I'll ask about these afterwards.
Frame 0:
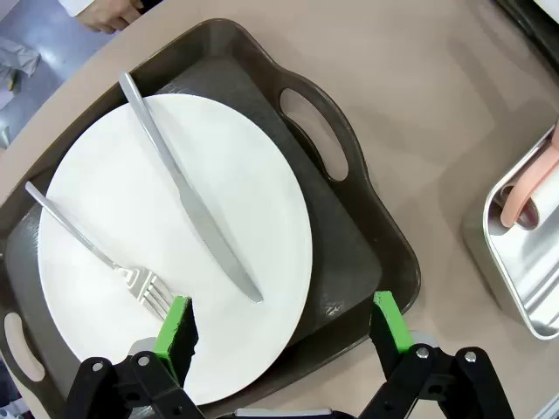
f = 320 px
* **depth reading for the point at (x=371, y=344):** 222 millimetres.
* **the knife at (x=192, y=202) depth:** 237 millimetres.
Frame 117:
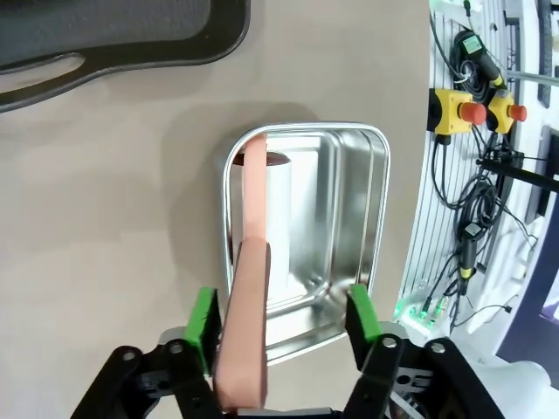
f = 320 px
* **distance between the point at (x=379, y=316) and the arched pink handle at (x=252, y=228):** 285 millimetres.
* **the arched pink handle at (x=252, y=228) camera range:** 181 millimetres.
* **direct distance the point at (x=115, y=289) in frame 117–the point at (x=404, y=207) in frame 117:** 300 millimetres.
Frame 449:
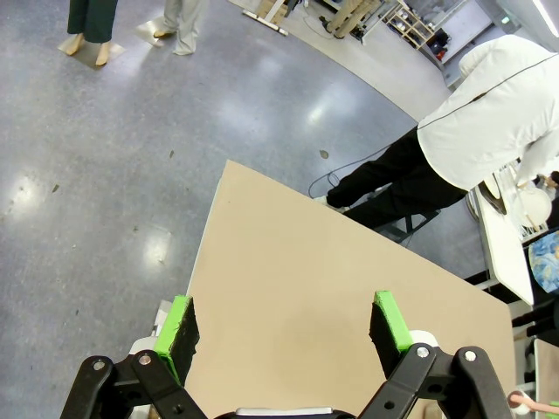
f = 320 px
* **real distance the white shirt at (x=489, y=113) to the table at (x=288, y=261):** 829 millimetres.
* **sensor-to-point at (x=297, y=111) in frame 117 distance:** 240 millimetres.
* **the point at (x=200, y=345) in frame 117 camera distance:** 102 millimetres.
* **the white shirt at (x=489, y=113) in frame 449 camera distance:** 822 millimetres.
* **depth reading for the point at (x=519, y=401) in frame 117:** 364 millimetres.
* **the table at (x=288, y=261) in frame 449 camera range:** 516 millimetres.
